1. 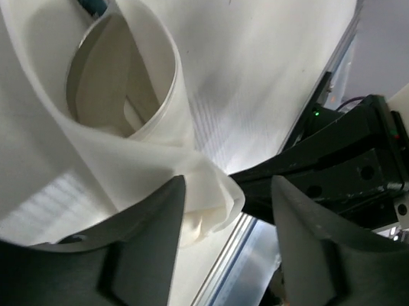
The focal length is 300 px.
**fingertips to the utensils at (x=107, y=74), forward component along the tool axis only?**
2.3 cm

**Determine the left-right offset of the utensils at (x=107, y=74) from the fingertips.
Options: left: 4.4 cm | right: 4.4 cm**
left: 4.4 cm

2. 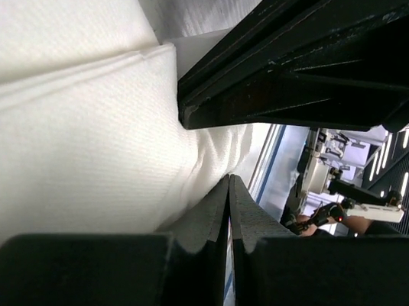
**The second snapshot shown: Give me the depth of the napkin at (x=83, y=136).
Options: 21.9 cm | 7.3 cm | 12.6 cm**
7.3 cm

